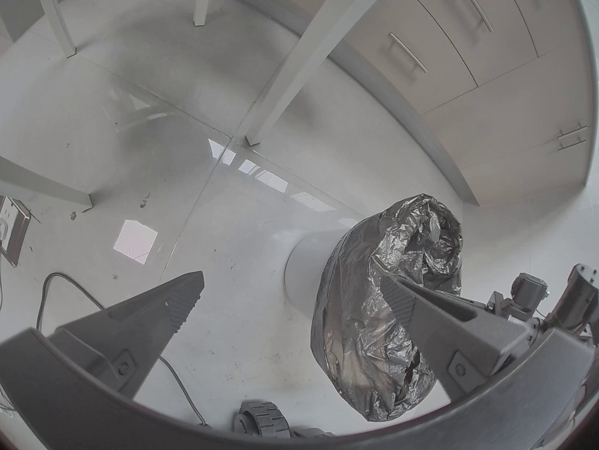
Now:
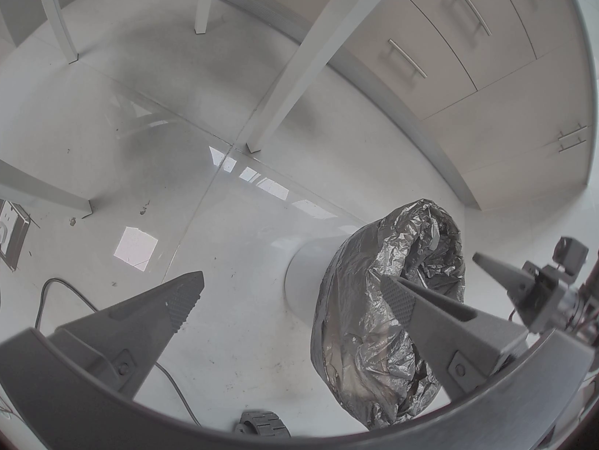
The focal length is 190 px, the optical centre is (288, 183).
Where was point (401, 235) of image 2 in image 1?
[402, 226]
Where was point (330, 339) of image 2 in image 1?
[331, 326]
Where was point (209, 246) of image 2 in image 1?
[209, 238]
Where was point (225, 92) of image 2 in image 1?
[224, 84]
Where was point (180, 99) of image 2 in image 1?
[180, 92]
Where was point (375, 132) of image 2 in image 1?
[375, 125]
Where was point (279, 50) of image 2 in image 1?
[279, 43]
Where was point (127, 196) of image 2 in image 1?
[127, 189]
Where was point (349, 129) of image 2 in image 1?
[348, 123]
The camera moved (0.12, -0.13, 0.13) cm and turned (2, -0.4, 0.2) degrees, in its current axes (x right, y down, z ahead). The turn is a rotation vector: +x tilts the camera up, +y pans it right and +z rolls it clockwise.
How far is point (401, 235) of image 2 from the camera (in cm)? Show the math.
Same point in image 1: (402, 226)
Lens distortion: too large to triangulate
Depth by eye ≈ 15.8 cm
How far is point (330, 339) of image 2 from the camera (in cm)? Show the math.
Same point in image 1: (331, 326)
Lens distortion: too large to triangulate
Depth by eye ≈ 13.8 cm
